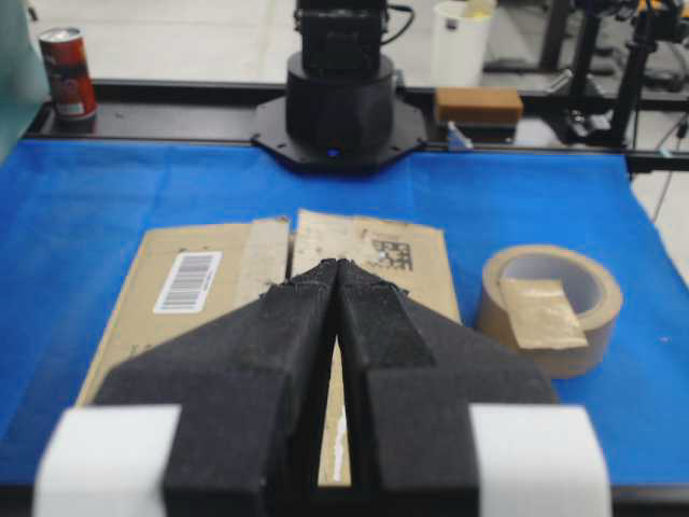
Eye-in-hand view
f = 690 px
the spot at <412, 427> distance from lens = 66mm.
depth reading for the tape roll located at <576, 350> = 491mm.
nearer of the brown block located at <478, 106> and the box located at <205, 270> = The box.
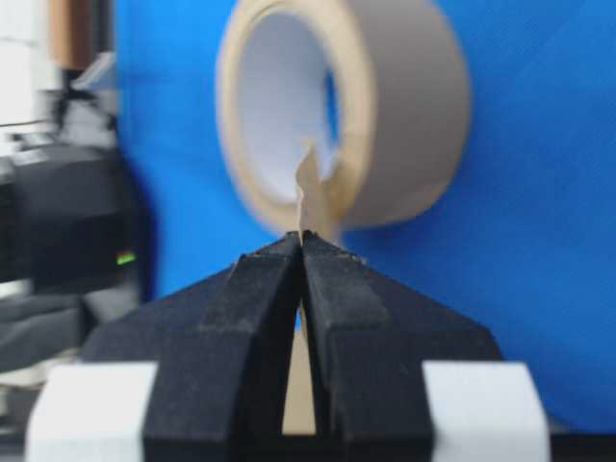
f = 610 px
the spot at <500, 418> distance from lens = 62mm.
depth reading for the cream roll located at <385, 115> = 201mm.
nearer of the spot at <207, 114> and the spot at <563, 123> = The spot at <563, 123>.
